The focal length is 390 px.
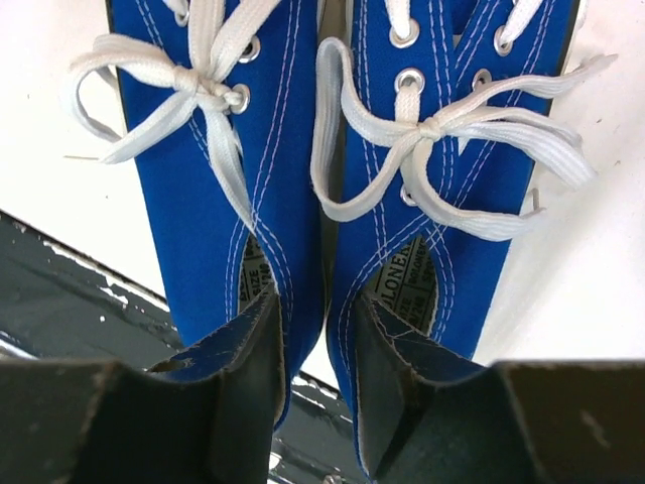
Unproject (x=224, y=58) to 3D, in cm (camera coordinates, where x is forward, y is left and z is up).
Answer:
(13.0, 3.3, 6.1)

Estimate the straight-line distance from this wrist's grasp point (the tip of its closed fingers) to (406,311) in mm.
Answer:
36

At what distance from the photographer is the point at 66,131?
188mm

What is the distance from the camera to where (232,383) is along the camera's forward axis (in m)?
0.06

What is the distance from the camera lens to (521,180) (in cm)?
14.0

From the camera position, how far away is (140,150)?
0.488ft

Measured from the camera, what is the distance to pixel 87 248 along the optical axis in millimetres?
198

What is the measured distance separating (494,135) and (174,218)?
12.3cm

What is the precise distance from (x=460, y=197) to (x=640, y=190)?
0.10 metres

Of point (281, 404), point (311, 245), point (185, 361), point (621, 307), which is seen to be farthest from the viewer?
point (621, 307)

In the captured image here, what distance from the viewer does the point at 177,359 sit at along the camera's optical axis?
0.257 feet

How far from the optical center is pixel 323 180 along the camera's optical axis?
14.1cm

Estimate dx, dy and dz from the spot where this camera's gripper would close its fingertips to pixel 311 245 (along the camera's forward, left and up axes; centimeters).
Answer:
(0.1, 0.2, 1.6)

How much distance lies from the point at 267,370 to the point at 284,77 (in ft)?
0.32

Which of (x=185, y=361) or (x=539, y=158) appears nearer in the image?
(x=185, y=361)

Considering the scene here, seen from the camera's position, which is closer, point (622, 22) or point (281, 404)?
point (281, 404)

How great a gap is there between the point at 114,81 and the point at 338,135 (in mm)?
114

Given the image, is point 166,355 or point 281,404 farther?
point 166,355

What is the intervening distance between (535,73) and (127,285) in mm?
203

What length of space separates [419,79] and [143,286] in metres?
0.16

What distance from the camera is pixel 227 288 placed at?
15.9 centimetres

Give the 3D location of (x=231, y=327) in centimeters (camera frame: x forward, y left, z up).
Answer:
(9.9, 2.3, -2.1)

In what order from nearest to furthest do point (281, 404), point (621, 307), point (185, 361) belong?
point (185, 361), point (281, 404), point (621, 307)

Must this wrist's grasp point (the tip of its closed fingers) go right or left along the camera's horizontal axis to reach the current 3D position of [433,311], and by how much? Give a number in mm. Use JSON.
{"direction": "right", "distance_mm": 45}

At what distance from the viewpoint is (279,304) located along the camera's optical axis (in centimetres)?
12.8

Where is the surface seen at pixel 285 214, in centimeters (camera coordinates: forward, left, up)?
(14.1, 1.3, 1.0)

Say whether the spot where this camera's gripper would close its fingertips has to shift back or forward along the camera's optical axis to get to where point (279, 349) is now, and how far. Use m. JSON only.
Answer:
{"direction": "back", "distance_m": 0.027}
